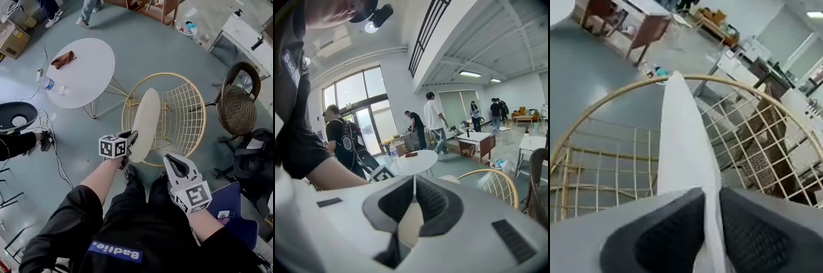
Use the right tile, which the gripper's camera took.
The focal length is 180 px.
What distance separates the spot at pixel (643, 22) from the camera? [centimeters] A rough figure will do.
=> 118 centimetres
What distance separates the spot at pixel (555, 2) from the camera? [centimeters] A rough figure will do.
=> 25 centimetres
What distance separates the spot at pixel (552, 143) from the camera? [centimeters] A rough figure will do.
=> 79 centimetres
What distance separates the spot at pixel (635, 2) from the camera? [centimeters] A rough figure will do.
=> 112 centimetres
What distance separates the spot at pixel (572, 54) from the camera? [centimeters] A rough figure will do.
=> 114 centimetres
